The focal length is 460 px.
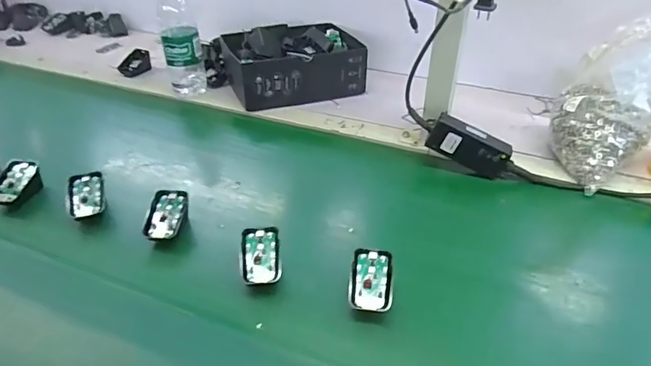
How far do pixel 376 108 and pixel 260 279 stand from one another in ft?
1.484

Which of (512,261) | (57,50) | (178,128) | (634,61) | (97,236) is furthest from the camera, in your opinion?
(57,50)

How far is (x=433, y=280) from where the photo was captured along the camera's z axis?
0.778 m

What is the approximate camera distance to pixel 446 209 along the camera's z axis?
77.8 cm

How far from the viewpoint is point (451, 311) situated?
0.772 meters

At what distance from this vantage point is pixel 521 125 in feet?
2.705

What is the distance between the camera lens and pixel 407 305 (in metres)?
0.771

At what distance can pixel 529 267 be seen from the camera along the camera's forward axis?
0.761 m

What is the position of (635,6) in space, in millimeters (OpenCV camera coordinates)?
(893, -508, 1330)

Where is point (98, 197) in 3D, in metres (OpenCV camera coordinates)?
(-0.297, 0.019, 0.605)

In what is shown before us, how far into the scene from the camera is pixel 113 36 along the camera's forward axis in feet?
3.939

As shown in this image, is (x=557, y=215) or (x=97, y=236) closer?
(x=97, y=236)

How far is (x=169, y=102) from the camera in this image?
0.876m

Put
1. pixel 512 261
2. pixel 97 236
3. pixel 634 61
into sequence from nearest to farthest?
pixel 634 61 < pixel 97 236 < pixel 512 261

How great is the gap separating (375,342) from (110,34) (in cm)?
102.2

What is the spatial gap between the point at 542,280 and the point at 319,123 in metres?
0.449

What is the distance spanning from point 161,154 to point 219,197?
0.800 feet

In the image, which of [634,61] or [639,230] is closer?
[634,61]

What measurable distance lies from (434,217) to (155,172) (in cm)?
45.5

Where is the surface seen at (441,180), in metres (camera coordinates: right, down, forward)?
(0.195, -0.004, 0.776)

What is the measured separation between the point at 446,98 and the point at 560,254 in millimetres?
321

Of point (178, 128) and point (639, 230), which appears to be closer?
point (639, 230)

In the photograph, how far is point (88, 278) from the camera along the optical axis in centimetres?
63.9
